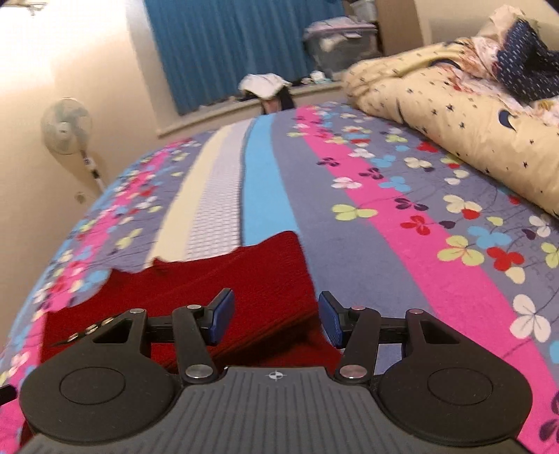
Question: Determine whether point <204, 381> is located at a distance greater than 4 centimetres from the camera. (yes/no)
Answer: yes

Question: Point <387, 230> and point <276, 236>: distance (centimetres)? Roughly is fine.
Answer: I get 17 centimetres.

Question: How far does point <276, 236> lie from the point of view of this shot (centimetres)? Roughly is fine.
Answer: I'd estimate 36 centimetres.

